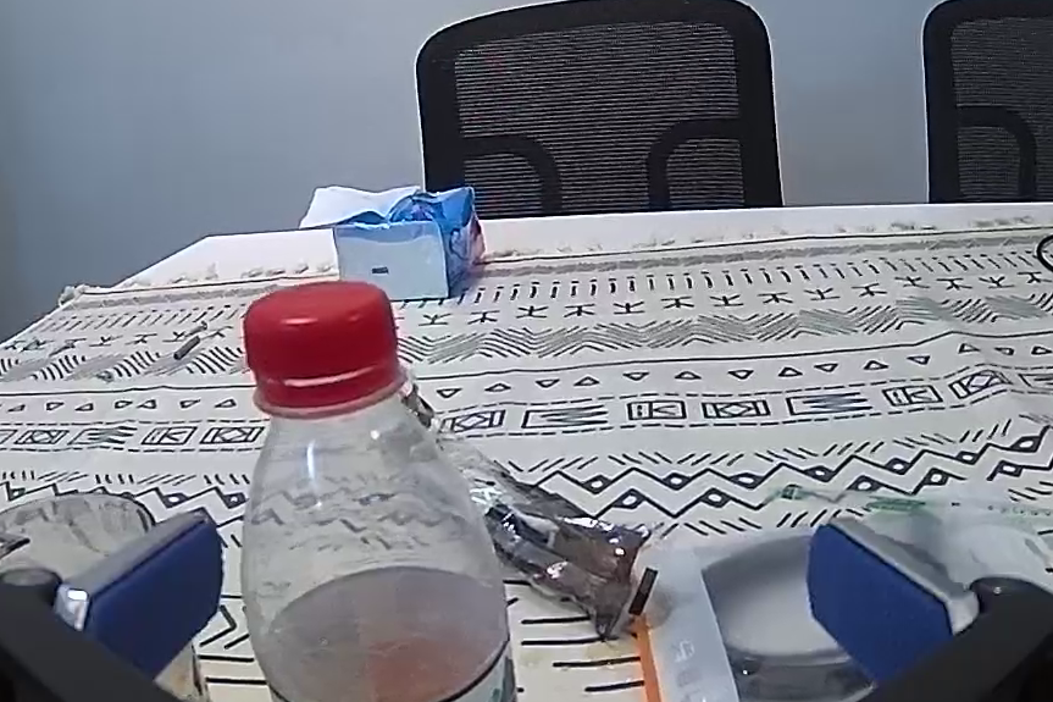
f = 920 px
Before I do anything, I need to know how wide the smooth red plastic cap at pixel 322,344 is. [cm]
3.4 cm.
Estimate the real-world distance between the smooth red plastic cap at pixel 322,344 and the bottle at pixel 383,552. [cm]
4.7 cm.
